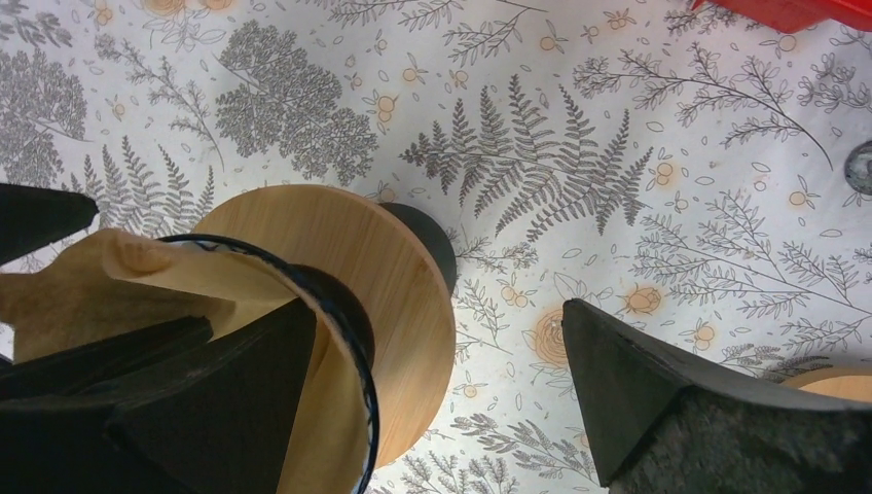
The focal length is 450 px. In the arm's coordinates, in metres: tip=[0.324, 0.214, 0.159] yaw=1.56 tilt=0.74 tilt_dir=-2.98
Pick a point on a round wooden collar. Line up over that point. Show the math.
Round wooden collar: pixel (313, 223)
Where the gripper would land: (442, 299)
Offset right in the image ~ -0.047 m
Offset up in the image ~ 0.027 m
Image right, in the arm's axes = (cos(yaw), sin(yaw)) = (cos(1.56), sin(1.56)) = (0.011, 1.000)
Image up, in the arm's axes = (-sin(yaw), cos(yaw)) = (-1.000, 0.011)
Move = offset right * image right + offset up * image up = -0.047 * (0.011, 1.000) + 0.027 * (-1.000, 0.011) = (-0.028, -0.047) m
Target = tip + move = (0.324, 0.214) + (-0.028, -0.047) = (0.296, 0.167) m
Distance to move = sqrt((-0.028)**2 + (-0.047)**2) = 0.055 m
Lined up before the move (within 0.02 m)? 0.055 >= 0.02, so no
